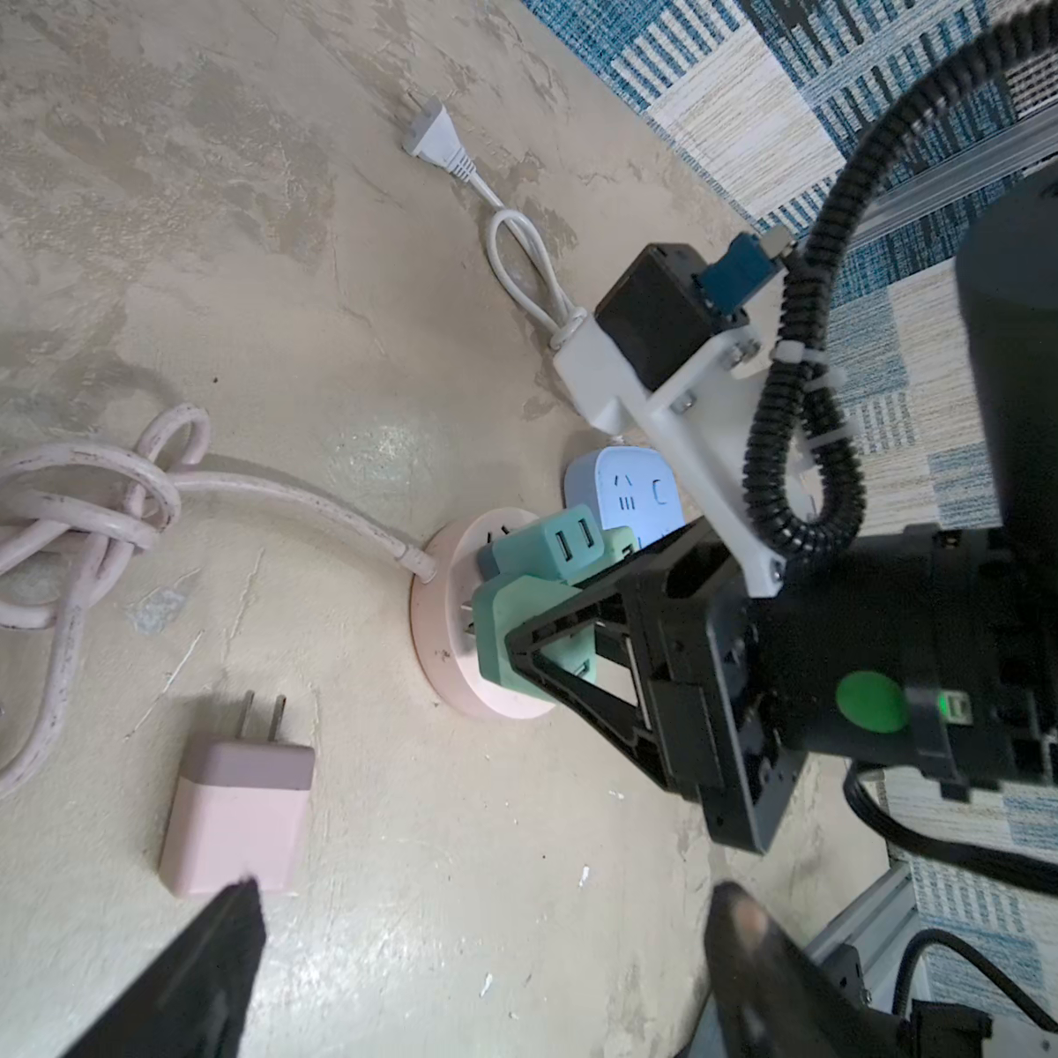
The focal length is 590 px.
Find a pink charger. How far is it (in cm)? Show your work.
Location: (235, 816)
Opposite edges: (177, 784), (306, 812)
Span in the image = √((306 - 177)² + (812 - 784)²) = 132 px
Actual span ≈ 4.4 cm
Depth = focal length × actual span / span in the image = 590 × 4.4 / 132 = 19.7 cm
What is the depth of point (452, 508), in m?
0.322
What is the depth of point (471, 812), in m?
0.294
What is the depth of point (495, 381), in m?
0.365
